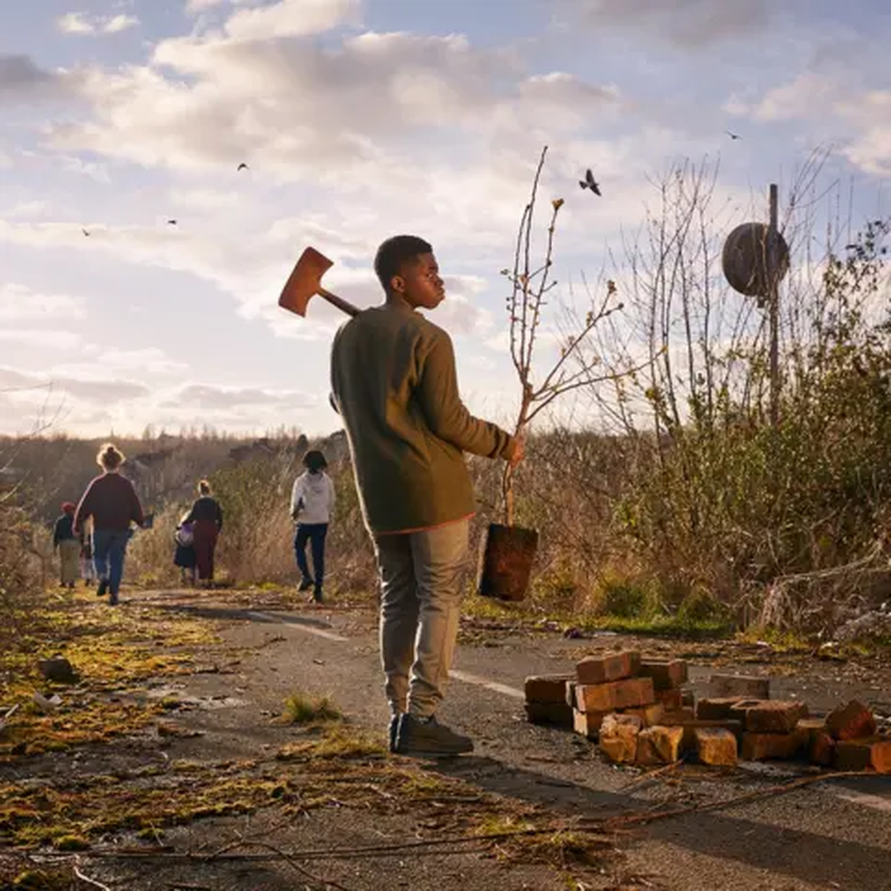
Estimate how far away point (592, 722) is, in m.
6.30
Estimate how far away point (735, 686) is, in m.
6.70
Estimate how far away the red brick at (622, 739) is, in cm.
585.9
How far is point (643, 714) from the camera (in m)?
6.33
